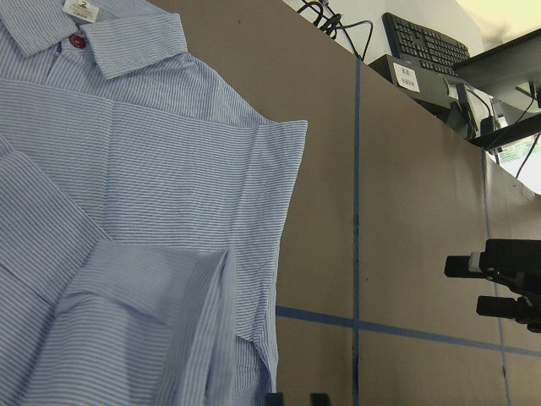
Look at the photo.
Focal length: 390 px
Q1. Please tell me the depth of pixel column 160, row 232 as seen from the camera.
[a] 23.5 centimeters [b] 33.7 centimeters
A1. b

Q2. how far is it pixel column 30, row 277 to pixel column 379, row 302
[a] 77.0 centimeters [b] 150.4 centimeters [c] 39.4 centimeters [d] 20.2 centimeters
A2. c

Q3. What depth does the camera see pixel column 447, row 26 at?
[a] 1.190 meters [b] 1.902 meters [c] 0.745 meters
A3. a

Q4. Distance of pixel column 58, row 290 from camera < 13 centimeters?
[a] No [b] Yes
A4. a

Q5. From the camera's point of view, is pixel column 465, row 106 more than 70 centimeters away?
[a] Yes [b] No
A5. a

